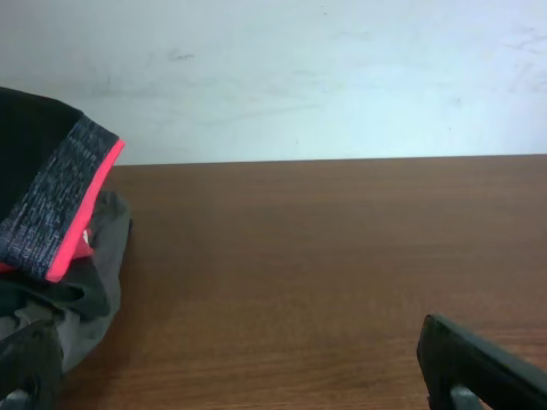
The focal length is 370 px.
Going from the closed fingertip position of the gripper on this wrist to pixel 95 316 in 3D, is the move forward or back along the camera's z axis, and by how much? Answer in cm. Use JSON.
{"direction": "forward", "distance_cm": 16.0}

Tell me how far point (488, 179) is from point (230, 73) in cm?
44.3

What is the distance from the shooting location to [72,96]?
55.0cm

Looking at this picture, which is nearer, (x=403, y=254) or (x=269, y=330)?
(x=269, y=330)

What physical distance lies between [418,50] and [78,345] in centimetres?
61.4

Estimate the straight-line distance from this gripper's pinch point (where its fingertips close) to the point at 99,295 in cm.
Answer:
19.7

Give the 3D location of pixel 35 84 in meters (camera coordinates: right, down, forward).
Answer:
(-0.363, -0.184, 0.534)

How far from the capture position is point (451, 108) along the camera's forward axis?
0.658 m

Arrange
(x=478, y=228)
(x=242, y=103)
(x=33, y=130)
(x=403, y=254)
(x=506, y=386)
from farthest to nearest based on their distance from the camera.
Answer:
(x=242, y=103) → (x=478, y=228) → (x=403, y=254) → (x=33, y=130) → (x=506, y=386)

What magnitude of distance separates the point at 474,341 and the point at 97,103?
1.993ft

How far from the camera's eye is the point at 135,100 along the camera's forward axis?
0.569m

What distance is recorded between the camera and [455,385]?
3.36 inches

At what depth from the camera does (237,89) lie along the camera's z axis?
0.585 m

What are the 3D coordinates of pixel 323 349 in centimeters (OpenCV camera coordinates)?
(4.0, 11.8, 30.6)

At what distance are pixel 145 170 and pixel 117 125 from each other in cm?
8.4

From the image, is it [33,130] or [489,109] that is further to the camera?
[489,109]

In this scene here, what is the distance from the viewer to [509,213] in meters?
0.522

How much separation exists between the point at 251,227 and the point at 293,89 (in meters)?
0.260

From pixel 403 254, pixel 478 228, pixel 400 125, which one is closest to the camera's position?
pixel 403 254

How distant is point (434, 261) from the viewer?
419 millimetres

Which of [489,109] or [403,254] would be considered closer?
[403,254]

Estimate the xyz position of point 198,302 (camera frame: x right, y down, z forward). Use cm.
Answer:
(-7.1, 9.2, 34.4)

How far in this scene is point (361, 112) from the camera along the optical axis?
2.082ft

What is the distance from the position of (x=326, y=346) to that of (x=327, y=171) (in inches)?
14.23

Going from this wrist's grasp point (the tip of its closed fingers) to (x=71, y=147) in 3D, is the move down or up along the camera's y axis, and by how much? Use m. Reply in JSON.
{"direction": "up", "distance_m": 0.079}

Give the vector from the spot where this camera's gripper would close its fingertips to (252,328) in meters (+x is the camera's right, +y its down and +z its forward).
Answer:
(-0.010, 0.073, 0.226)

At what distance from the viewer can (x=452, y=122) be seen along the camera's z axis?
2.199 feet
